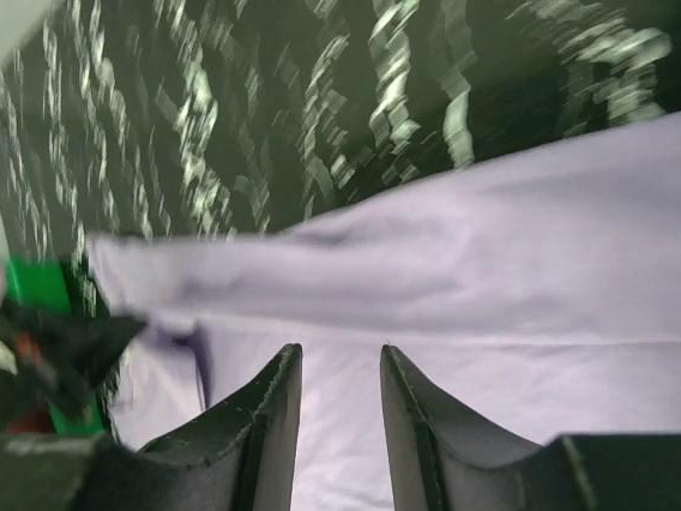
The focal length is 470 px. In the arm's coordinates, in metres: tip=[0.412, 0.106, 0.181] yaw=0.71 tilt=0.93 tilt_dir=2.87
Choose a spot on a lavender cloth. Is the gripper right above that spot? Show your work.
Lavender cloth: at (547, 278)
Going straight down, the gripper lands at: (508, 292)
Error right in the picture ≈ 0.023 m
Error up in the picture ≈ 0.010 m
Picture right, in the arm's axes = (cos(yaw), sin(yaw)) = (cos(0.71), sin(0.71)) = (0.758, 0.652)
Picture up, in the arm's axes = (-sin(yaw), cos(yaw)) = (-0.652, 0.758)
Move = error right * picture right + error up * picture up = 0.023 * (0.758, 0.652) + 0.010 * (-0.652, 0.758) = (0.011, 0.023) m
Target = tip + move = (0.412, 0.106) + (0.011, 0.023) = (0.423, 0.129) m
Length of the move = sqrt(0.011^2 + 0.023^2) = 0.025 m
Lined up (within 0.02 m)? 0.025 >= 0.02, so no
